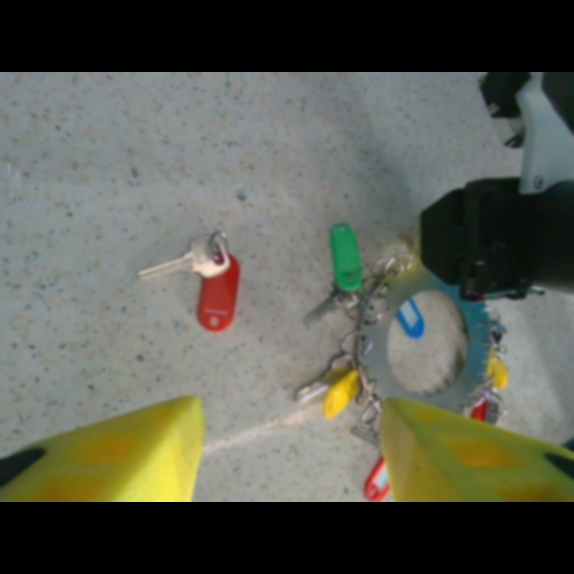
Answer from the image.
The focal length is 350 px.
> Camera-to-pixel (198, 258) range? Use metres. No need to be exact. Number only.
0.21
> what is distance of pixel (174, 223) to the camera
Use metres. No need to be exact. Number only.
0.21
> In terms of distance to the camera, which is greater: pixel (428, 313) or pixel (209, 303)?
pixel (428, 313)
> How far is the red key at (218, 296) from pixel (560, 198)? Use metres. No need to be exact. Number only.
0.18
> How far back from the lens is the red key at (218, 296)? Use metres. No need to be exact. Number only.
0.21
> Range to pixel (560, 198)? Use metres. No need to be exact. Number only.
0.16
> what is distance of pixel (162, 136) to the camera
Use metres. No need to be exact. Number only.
0.20
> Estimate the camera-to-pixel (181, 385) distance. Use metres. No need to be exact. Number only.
0.21
